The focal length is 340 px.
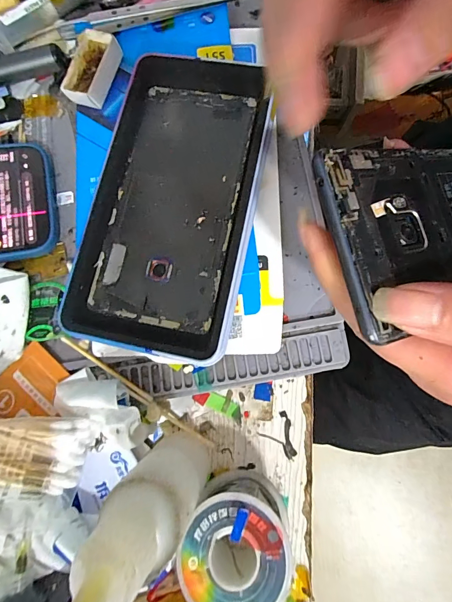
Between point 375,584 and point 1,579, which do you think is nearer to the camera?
point 1,579

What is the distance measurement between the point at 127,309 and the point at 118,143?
10.8cm

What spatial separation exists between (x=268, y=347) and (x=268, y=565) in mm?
100

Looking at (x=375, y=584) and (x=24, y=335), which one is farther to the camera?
(x=375, y=584)

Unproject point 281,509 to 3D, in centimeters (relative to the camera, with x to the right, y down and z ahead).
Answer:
(3.2, 11.3, 20.5)

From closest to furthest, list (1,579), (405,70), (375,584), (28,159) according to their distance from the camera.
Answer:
1. (405,70)
2. (1,579)
3. (28,159)
4. (375,584)

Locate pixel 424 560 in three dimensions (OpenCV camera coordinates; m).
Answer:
(0.476, 0.602, 0.872)

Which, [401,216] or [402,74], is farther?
[401,216]

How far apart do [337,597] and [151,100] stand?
1089mm

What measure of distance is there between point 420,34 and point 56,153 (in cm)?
24.3

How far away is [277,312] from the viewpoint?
20.2cm

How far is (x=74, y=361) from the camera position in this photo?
0.22 metres

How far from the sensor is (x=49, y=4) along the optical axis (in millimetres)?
230

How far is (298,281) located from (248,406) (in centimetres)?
8.1

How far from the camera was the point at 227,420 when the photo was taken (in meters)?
0.21

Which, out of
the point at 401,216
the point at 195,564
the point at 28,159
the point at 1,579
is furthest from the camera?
the point at 28,159

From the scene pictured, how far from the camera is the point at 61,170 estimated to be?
0.24 meters

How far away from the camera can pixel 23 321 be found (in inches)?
8.73

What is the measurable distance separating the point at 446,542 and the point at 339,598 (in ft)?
0.94

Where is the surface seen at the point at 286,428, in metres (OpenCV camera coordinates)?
(0.037, 0.072, 0.209)

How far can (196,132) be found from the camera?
0.673 ft

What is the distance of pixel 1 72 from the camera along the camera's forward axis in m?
0.23

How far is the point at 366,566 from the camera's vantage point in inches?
34.51
